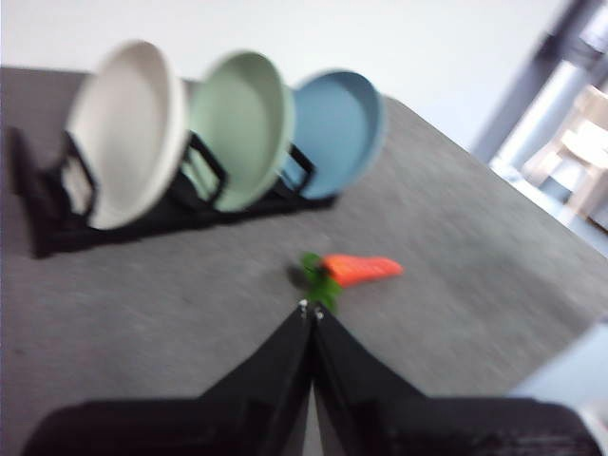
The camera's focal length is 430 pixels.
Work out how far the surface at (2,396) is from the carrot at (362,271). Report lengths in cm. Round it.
Approximately 37 centimetres.

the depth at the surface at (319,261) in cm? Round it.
I'd estimate 52 centimetres.

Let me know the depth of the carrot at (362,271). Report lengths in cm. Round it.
54 centimetres, roughly.

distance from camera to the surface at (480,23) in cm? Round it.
Looks like 124 centimetres.

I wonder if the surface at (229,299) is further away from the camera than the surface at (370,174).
no

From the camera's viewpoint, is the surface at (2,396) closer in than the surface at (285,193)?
yes

